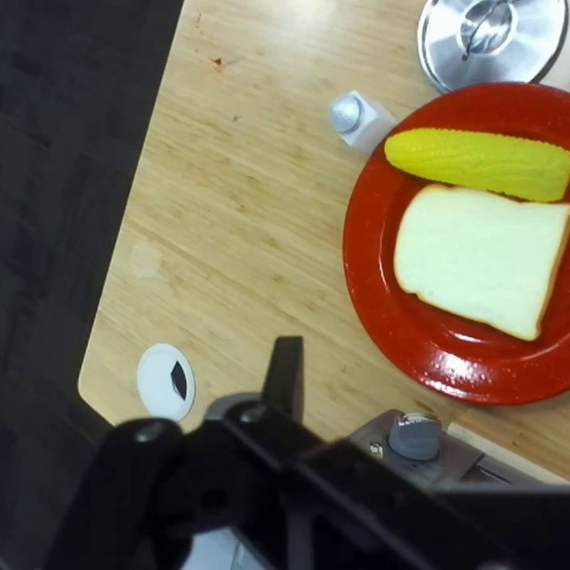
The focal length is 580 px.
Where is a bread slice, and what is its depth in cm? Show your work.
Pixel: (481, 242)
Edges: (399, 228), (555, 274)
Apparent size = √((555 - 399)² + (274 - 228)²) = 163 px
True size ≈ 13.4 cm
Distance from the camera = focal length · true size / apparent size = 580 · 13.4 / 163 = 47.7 cm
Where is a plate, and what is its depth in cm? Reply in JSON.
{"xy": [464, 359], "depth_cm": 48.5}
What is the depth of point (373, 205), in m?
0.516
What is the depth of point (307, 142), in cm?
56.7
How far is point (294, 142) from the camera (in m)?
0.574
